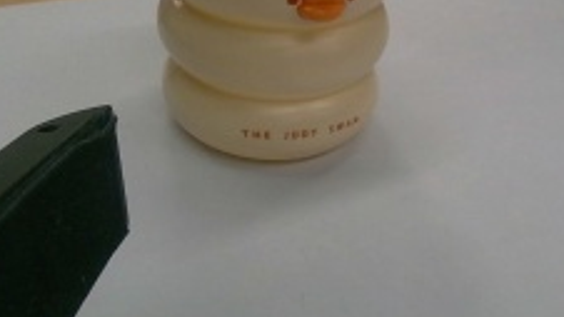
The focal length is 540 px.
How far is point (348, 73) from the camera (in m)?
0.228
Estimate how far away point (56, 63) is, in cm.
29.7
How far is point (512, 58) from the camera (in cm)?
35.5
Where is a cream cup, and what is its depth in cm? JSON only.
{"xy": [273, 18], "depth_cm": 19.8}
